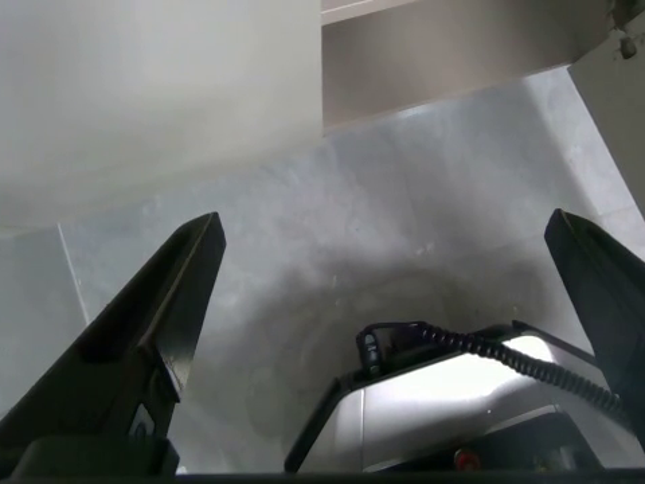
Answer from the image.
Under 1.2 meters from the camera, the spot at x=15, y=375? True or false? True.
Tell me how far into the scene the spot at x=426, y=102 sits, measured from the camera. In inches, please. 24.5 inches.
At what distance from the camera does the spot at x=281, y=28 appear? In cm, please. 28.6 centimeters.
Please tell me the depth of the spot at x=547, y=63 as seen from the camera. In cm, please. 61.3 centimeters.
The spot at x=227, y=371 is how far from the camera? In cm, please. 71.9 centimeters.
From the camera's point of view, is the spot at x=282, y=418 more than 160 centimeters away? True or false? False.
